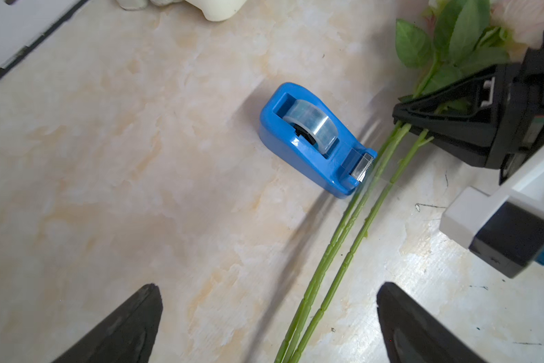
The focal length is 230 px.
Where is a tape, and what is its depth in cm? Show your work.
Location: (312, 124)
Edge pixels: (291, 107), (333, 142)
Apparent size = sqrt((333 - 291)**2 + (142 - 107)**2) = 55 px
Real size ~ 4.8 cm
Distance = focal length * real size / apparent size = 230 * 4.8 / 55 = 20.1 cm
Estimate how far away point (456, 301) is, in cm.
22.3
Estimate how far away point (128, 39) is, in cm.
29.3
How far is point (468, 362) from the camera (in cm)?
5.9
